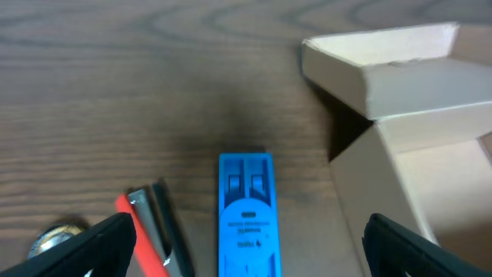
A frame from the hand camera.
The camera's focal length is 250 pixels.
Distance, please: fingertips to the blue magnetic whiteboard duster.
Answer:
12.8 cm
